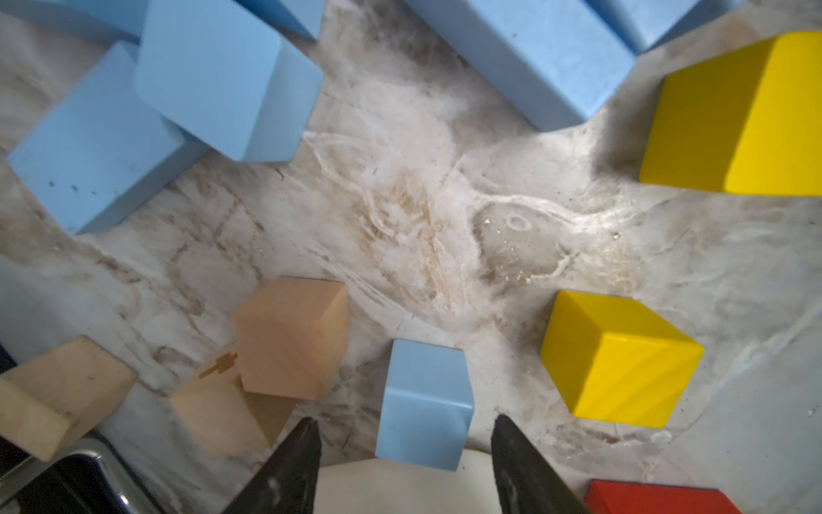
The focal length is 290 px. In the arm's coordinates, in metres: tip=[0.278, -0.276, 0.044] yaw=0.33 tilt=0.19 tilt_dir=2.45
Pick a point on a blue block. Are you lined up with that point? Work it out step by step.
Blue block: at (426, 414)
Where the gripper would land: (406, 428)
Gap right in the picture ≈ 0.006 m
Gap up in the picture ≈ 0.006 m
Picture right, in the arm's axes = (cos(yaw), sin(yaw)) = (cos(0.33), sin(0.33)) = (0.946, 0.324)
Picture up, in the arm's axes = (-sin(yaw), cos(yaw)) = (-0.324, 0.946)
Move = gap right × picture right + gap up × picture up = 0.006 × (0.946, 0.324) + 0.006 × (-0.324, 0.946) = (0.004, 0.008) m
New position = tip + move = (0.278, -0.276) + (0.004, 0.008) = (0.282, -0.268) m
Length of the move = √(0.004² + 0.008²) = 0.009 m
Lined up (within 0.02 m)? 0.009 < 0.02, so yes
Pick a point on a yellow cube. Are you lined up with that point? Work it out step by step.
Yellow cube: at (620, 361)
Where the gripper would land: (406, 428)
Gap right in the picture ≈ 0.062 m
Gap up in the picture ≈ 0.026 m
Picture right, in the arm's axes = (cos(yaw), sin(yaw)) = (cos(0.33), sin(0.33)) = (0.946, 0.324)
Picture up, in the arm's axes = (-sin(yaw), cos(yaw)) = (-0.324, 0.946)
Move = gap right × picture right + gap up × picture up = 0.062 × (0.946, 0.324) + 0.026 × (-0.324, 0.946) = (0.050, 0.045) m
New position = tip + move = (0.278, -0.276) + (0.050, 0.045) = (0.328, -0.231) m
Length of the move = √(0.050² + 0.045²) = 0.067 m
Lined up (within 0.02 m)? 0.067 ≥ 0.02, so no
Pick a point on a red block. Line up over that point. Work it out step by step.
Red block: at (612, 497)
Where the gripper would land: (406, 428)
Gap right in the picture ≈ 0.091 m
Gap up in the picture ≈ -0.056 m
Picture right, in the arm's axes = (cos(yaw), sin(yaw)) = (cos(0.33), sin(0.33)) = (0.946, 0.324)
Picture up, in the arm's axes = (-sin(yaw), cos(yaw)) = (-0.324, 0.946)
Move = gap right × picture right + gap up × picture up = 0.091 × (0.946, 0.324) + (-0.056) × (-0.324, 0.946) = (0.104, -0.023) m
New position = tip + move = (0.278, -0.276) + (0.104, -0.023) = (0.382, -0.299) m
Length of the move = √(0.104² + (-0.023)²) = 0.107 m
Lined up before moving (within 0.02 m)? 0.107 ≥ 0.02, so no
